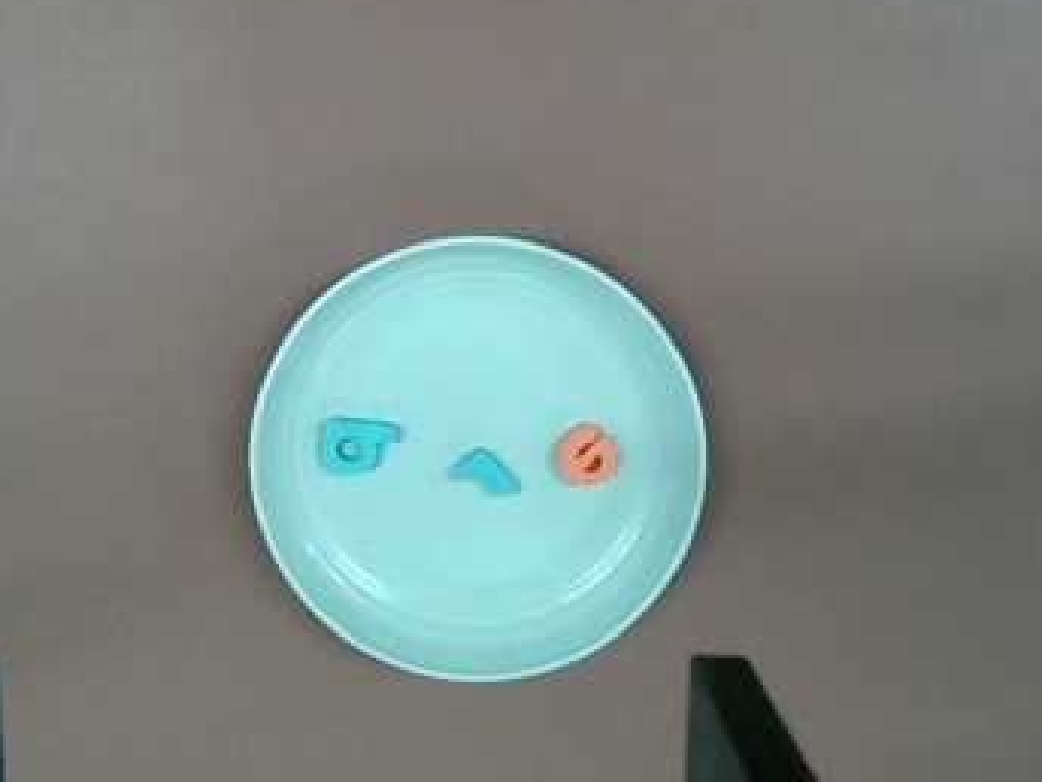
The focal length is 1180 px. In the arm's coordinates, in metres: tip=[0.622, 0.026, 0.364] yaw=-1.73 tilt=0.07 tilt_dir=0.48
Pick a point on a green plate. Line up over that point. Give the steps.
Green plate: pixel (489, 598)
Where the gripper would land: (433, 335)
Offset right in the image ≈ 0.024 m
Offset up in the image ≈ -0.122 m
Image right, in the arm's axes = (cos(yaw), sin(yaw)) = (cos(-1.73), sin(-1.73)) = (-0.159, -0.987)
Image up, in the arm's axes = (-sin(yaw), cos(yaw)) = (0.987, -0.159)
Move = offset right × image right + offset up × image up = 0.024 × (-0.159, -0.987) + (-0.122) × (0.987, -0.159) = (-0.124, -0.004) m
Goal = tip + move = (0.622, 0.026) + (-0.124, -0.004) = (0.498, 0.022) m
Length of the move = √((-0.124)² + (-0.004)²) = 0.124 m
Lined up to begin with (within 0.02 m)? 0.124 ≥ 0.02, so no
